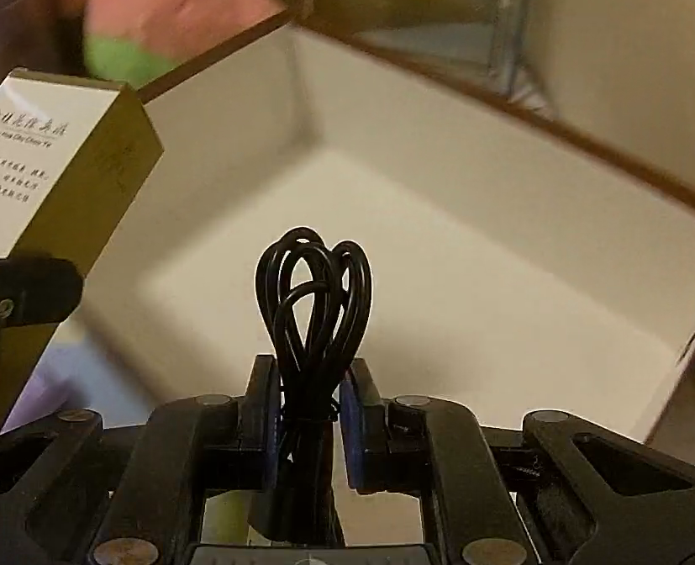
Q: Estimate the camera's range to pixel x=553, y=234. Answer in centimetres. Number only.
A: 37.8
Q: How much distance lies between the open white cardboard box at x=480, y=247 and pixel x=553, y=234, point to point? Answer in centimetres. Number only.
A: 6.4
Q: Please tell me the depth of the open white cardboard box at x=480, y=247 as seen from the camera. Answer in centimetres. Number only.
A: 43.0
Q: Depth-wise, which is further back, pixel x=465, y=85 or pixel x=455, y=31?
A: pixel x=455, y=31
Q: What depth would a depth sensor at the camera report for pixel x=608, y=351? Answer in centimetres. Number only.
A: 37.3
Q: Is pixel x=268, y=150 out past 75 cm from the camera? Yes or no?
A: No.
Q: At what distance from the camera does pixel x=441, y=371 appear? Answer in centimetres. Number only.
A: 37.4
Q: How distant is pixel x=608, y=351 from pixel x=465, y=85? Answer in centimetres. Number only.
A: 18.6
